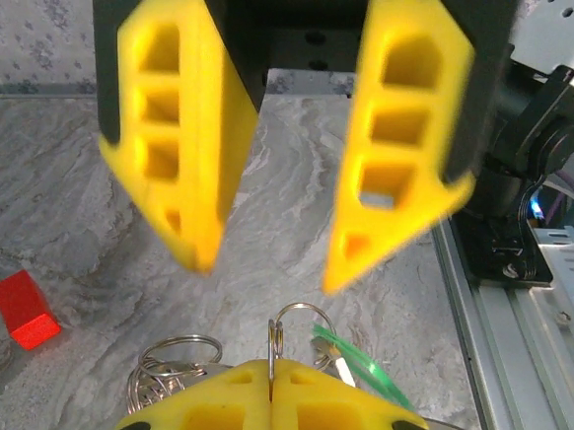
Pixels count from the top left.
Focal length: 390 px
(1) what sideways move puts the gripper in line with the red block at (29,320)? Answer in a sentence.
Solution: For the fingers to line up with the red block at (29,320), the hand should shift 18.9 centimeters left.
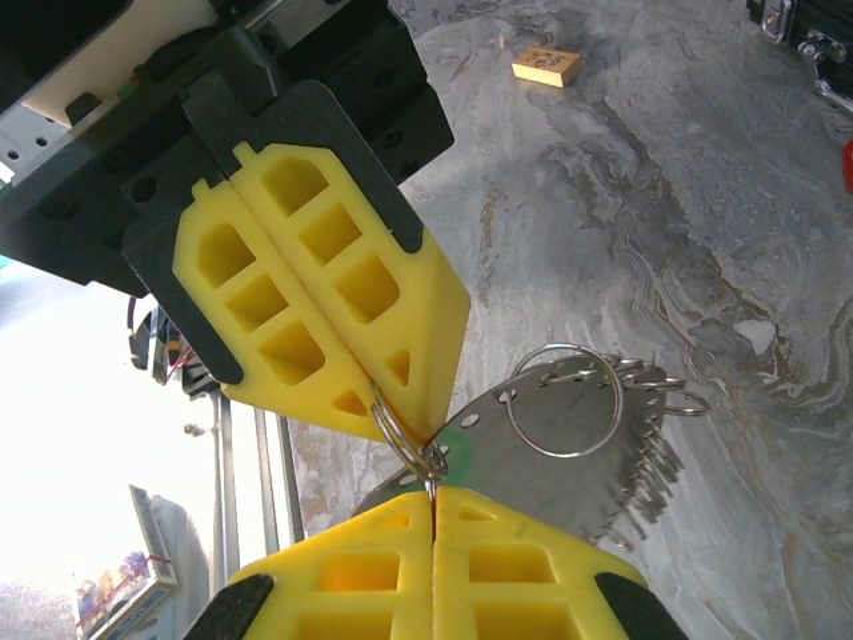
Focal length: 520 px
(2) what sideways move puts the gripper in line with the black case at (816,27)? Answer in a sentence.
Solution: For the fingers to line up with the black case at (816,27), the hand should shift 25.4 centimeters right.
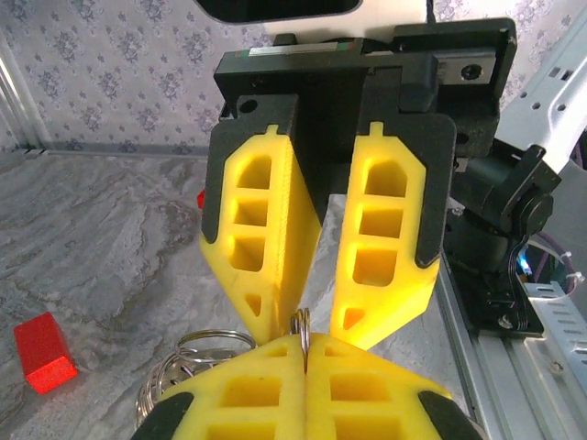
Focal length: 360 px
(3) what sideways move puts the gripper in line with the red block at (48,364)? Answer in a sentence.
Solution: For the fingers to line up with the red block at (48,364), the hand should shift 20.4 centimeters left.
